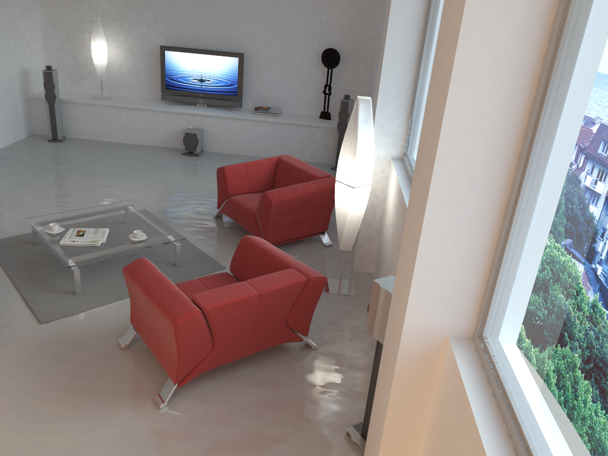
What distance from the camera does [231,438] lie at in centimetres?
320

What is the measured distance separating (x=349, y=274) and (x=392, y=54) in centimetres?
211

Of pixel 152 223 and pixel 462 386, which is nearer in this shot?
pixel 462 386

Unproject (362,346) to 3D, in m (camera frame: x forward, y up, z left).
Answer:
(4.17, -0.94, -0.46)

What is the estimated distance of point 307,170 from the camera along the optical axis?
5.84m

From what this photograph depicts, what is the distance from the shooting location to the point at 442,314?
2.23 meters

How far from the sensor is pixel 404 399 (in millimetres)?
2422

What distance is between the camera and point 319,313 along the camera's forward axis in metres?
4.55

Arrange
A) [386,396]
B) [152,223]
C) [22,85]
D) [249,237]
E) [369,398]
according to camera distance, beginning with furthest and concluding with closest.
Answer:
[22,85] → [152,223] → [249,237] → [369,398] → [386,396]

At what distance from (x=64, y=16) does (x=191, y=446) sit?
7.99 meters

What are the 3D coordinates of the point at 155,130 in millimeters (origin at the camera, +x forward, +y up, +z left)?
(8691, 1602, 2455)

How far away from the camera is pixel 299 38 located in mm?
8543

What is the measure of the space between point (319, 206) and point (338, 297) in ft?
3.87

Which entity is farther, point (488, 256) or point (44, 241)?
point (44, 241)

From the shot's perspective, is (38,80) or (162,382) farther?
(38,80)

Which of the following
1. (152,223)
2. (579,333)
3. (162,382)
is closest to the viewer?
(579,333)

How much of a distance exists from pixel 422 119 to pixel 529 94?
236 centimetres

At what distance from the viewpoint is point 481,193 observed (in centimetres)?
201

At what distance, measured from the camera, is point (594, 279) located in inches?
54.7

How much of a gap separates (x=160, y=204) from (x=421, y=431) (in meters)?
4.79

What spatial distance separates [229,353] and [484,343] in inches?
74.8

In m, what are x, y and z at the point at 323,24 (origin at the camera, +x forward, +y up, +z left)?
(8.43, 3.27, -0.32)

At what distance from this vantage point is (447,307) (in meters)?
2.21
